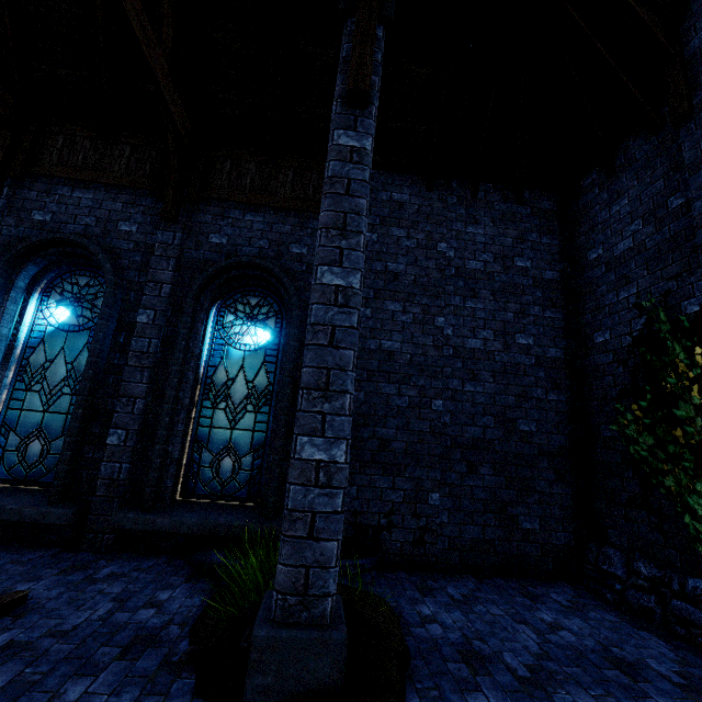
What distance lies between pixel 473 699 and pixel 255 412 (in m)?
4.53

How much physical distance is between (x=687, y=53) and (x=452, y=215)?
356 cm

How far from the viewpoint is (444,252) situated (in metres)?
6.68

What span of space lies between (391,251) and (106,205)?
16.9 feet

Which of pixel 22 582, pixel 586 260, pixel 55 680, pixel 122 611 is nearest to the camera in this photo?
pixel 55 680

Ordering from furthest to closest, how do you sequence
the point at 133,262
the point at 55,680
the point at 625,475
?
the point at 133,262 > the point at 625,475 > the point at 55,680

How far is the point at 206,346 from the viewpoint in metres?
6.23

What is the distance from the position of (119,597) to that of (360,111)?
5884 millimetres

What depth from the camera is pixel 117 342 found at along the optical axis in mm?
5719

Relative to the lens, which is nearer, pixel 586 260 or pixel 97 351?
pixel 97 351

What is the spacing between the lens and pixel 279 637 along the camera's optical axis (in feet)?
8.33

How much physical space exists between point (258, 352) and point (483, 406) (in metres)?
4.06

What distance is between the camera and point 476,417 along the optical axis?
6016mm

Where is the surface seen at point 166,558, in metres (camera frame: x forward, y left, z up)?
(4.98, 2.62, -2.95)

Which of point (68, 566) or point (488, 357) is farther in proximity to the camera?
point (488, 357)

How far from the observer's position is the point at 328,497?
2.88 m

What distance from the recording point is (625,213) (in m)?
5.68

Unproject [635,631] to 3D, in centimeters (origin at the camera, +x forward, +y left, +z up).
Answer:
(412, -335, -329)

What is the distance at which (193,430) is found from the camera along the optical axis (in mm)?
5895

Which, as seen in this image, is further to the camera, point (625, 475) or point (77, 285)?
point (77, 285)

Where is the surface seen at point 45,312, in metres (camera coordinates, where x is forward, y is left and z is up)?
(6.10, 5.31, 0.68)

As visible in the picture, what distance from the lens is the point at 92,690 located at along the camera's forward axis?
2.50 m

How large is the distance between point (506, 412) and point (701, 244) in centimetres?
337
